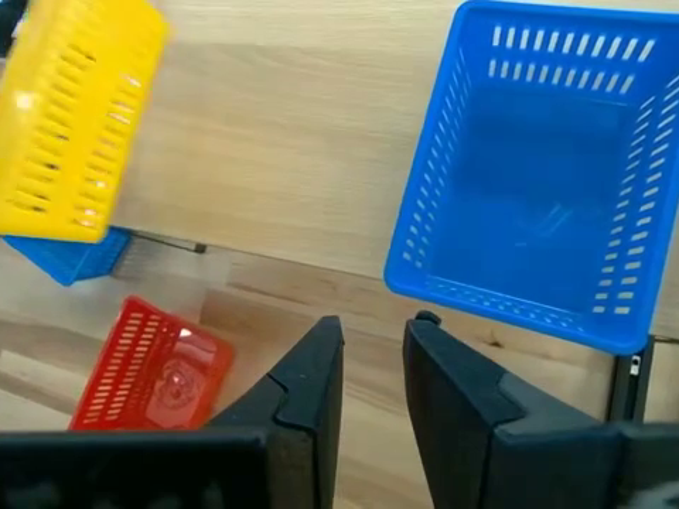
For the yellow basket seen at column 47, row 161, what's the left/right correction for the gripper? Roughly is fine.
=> I'd say 7 in to the left.
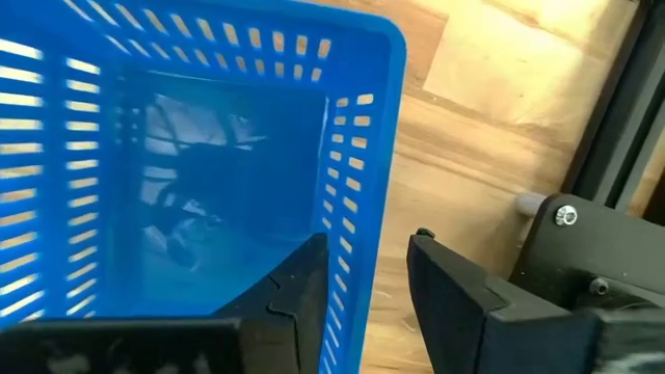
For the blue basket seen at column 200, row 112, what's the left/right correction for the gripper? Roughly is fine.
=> I'd say 3 in to the left.
